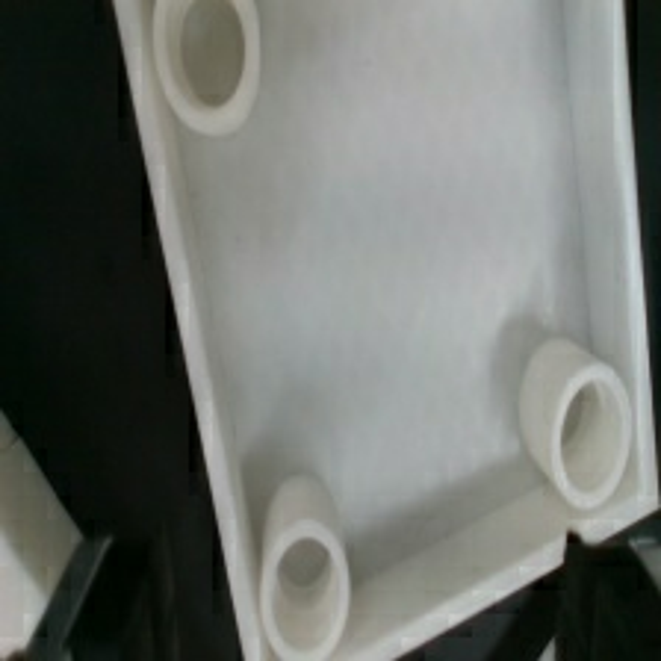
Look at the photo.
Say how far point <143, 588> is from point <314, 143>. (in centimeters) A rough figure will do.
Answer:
Estimated: 13 centimeters.
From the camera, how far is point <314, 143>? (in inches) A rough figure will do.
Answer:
Around 7 inches.
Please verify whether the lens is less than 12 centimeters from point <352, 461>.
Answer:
no
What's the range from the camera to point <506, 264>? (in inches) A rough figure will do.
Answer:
Around 8 inches.
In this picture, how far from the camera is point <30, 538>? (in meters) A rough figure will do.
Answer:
Somewhere near 0.16 meters.
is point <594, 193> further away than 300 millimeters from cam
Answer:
no
